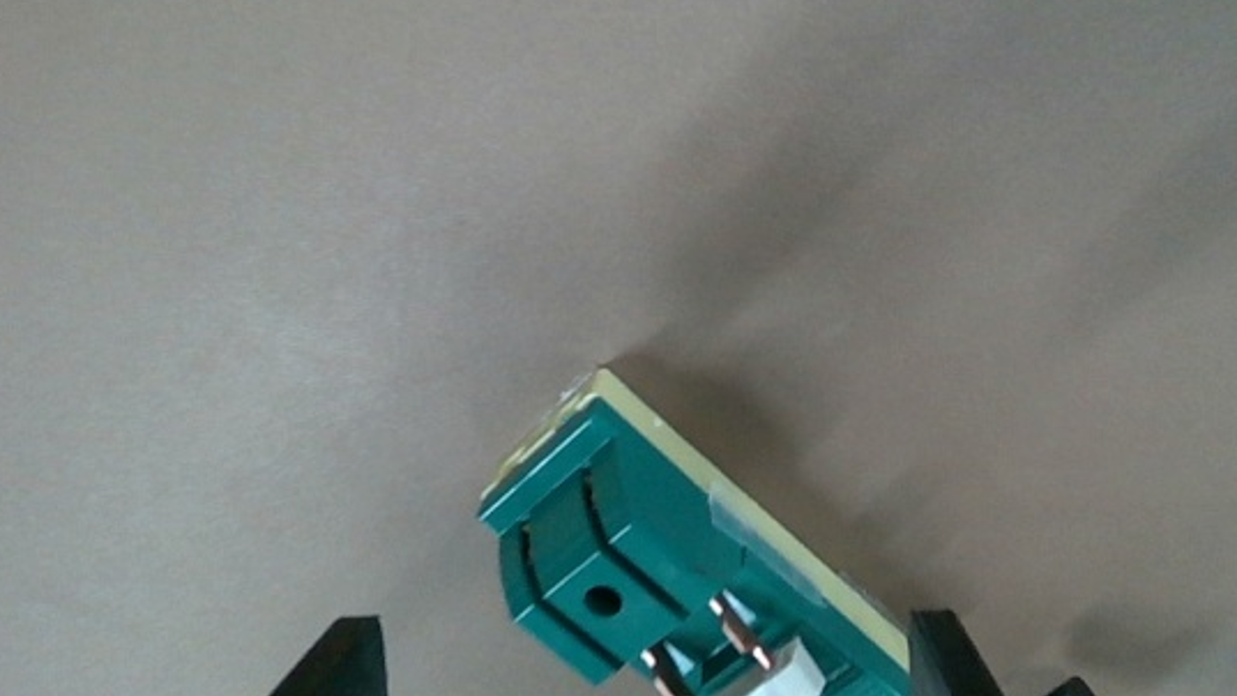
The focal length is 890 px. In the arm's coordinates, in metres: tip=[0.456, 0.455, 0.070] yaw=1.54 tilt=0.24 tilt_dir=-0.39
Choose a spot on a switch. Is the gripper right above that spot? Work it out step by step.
Switch: at (657, 579)
Going straight down, the gripper lands at: (673, 505)
Offset right in the picture ≈ -0.003 m
Offset up in the picture ≈ -0.012 m
Picture right, in the arm's axes = (cos(yaw), sin(yaw)) = (cos(1.54), sin(1.54)) = (0.031, 1.000)
Picture up, in the arm's axes = (-sin(yaw), cos(yaw)) = (-1.000, 0.031)
Move = offset right × picture right + offset up × picture up = -0.003 × (0.031, 1.000) + (-0.012) × (-1.000, 0.031) = (0.012, -0.003) m
New position = tip + move = (0.456, 0.455) + (0.012, -0.003) = (0.468, 0.452) m
Length of the move = √(0.012² + (-0.003)²) = 0.012 m
Lined up (within 0.02 m)? 0.012 < 0.02, so yes
